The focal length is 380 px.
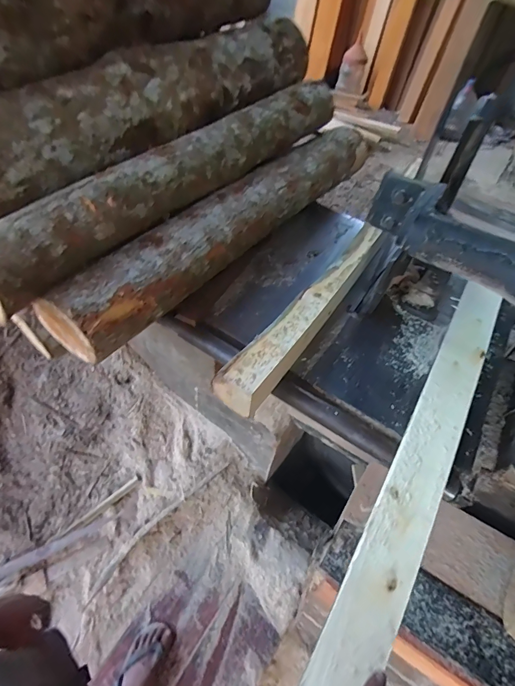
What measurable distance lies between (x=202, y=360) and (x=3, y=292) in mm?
609

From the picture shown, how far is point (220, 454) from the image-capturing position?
1.38 meters

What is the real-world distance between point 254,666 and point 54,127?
4.911 ft

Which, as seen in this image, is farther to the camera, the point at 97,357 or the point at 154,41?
the point at 154,41

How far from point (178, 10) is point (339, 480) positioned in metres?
1.73

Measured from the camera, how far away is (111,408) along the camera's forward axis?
4.455 feet

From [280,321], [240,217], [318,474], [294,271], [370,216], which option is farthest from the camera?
[318,474]

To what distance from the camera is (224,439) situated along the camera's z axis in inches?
54.66

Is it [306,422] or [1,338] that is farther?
[1,338]

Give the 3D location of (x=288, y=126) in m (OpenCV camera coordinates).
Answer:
(0.087, -0.609, 1.056)

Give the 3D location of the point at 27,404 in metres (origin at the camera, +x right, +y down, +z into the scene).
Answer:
(-0.822, 0.221, 1.341)

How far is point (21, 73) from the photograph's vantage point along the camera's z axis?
73.1 cm

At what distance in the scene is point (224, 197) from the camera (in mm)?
953

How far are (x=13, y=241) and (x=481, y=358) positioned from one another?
977 mm

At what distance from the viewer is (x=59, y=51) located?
762 millimetres

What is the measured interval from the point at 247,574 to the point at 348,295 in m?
0.98

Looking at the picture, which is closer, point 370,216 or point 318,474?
point 370,216

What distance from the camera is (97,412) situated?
1343 mm

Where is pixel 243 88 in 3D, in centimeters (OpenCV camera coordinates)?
(-3.7, -69.2, 102.2)

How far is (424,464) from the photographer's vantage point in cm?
69.9

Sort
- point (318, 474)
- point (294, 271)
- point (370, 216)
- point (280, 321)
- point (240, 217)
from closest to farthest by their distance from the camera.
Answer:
point (370, 216)
point (280, 321)
point (240, 217)
point (294, 271)
point (318, 474)

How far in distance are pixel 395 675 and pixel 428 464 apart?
62.7cm

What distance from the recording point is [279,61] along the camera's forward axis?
3.727 feet
